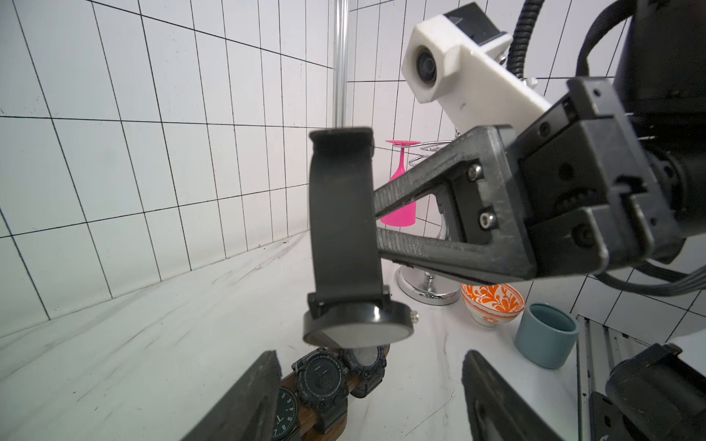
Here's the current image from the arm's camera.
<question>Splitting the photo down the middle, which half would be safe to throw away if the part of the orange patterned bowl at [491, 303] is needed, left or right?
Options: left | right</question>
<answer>left</answer>
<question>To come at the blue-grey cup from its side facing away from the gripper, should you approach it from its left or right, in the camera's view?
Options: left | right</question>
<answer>right</answer>
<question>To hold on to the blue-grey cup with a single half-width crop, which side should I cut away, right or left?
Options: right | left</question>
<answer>left</answer>
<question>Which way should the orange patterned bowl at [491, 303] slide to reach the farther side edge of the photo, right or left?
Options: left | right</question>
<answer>left</answer>
